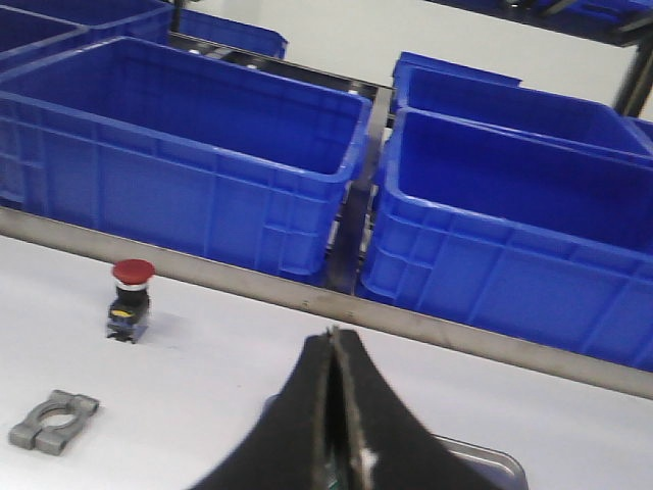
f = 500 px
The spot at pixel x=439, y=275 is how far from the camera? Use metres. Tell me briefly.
Close to 0.576 meters.
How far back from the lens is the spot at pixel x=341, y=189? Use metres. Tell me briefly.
It's roughly 0.557 meters from the lens.
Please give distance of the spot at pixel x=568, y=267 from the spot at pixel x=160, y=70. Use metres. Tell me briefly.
Just about 0.666 meters.
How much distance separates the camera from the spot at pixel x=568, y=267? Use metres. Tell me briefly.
Its depth is about 0.543 meters.
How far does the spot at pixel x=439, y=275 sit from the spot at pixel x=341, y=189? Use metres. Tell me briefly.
Roughly 0.150 meters.
